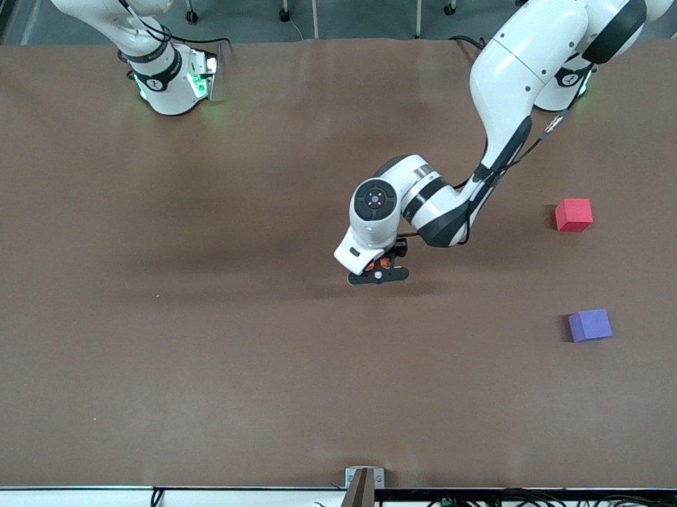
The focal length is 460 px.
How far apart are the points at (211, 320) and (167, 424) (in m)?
0.240
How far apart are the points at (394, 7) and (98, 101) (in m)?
1.738
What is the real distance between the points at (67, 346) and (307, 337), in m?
0.553
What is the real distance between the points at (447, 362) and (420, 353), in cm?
6.2
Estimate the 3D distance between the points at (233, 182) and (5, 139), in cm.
65.7
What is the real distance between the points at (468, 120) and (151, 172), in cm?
86.6
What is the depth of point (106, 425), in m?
1.010
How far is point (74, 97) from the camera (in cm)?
132.3
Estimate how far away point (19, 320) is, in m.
1.094
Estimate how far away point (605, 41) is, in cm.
70.2
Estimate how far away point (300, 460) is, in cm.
97.8
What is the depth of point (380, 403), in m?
1.016
